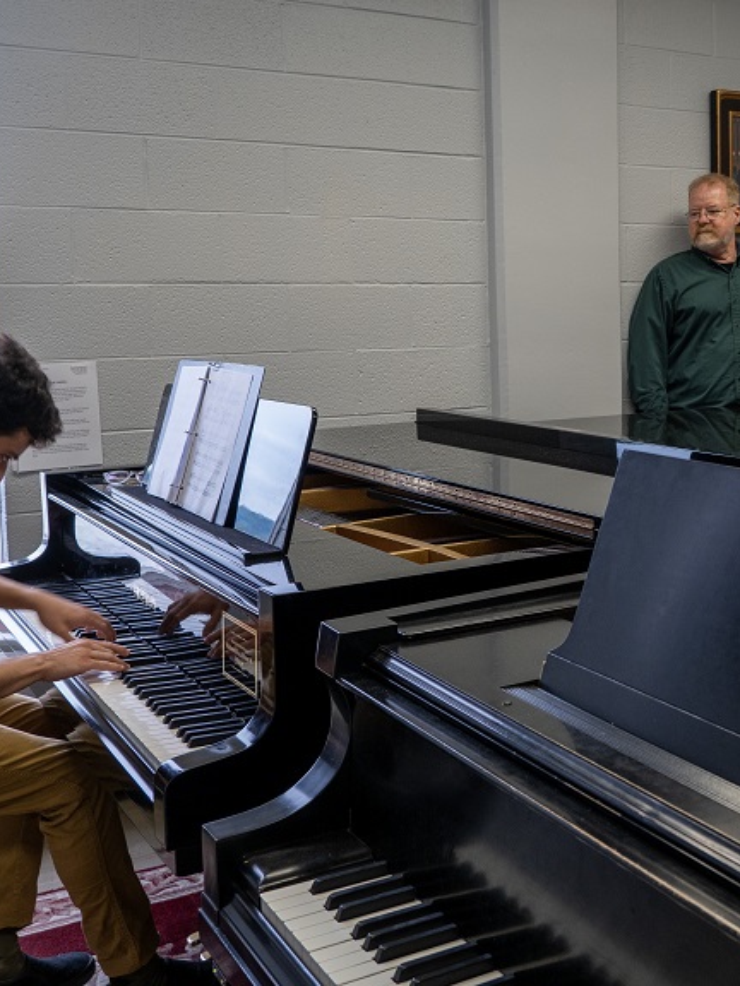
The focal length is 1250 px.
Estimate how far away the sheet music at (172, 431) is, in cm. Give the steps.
Endpoints: (195, 361), (162, 498)
Real span ≈ 27.5 cm
Apparent span = √((195 - 162)² + (498 - 361)²) = 141 px
Depth = focal length · real span / apparent span = 1250 · 27.5 / 141 = 243.8 cm
